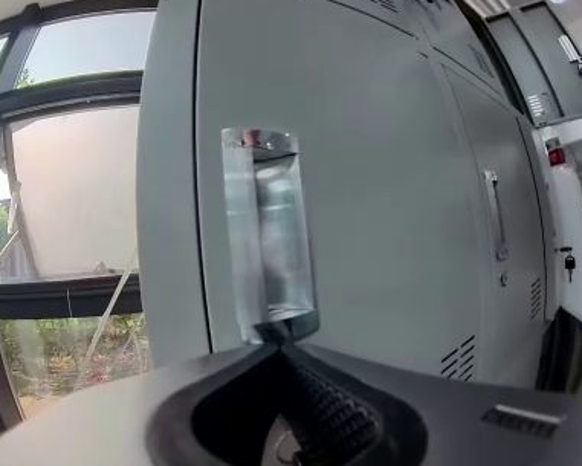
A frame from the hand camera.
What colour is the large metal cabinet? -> The cabinet is grey.
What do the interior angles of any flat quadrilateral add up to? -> They add up to 360 degrees.
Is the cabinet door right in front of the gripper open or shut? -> The cabinet door is shut.
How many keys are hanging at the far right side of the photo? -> One
Give the depth of the spot at pixel (225, 161) relative to the camera. In cm, please. Tell me briefly. -> Around 13.7cm.
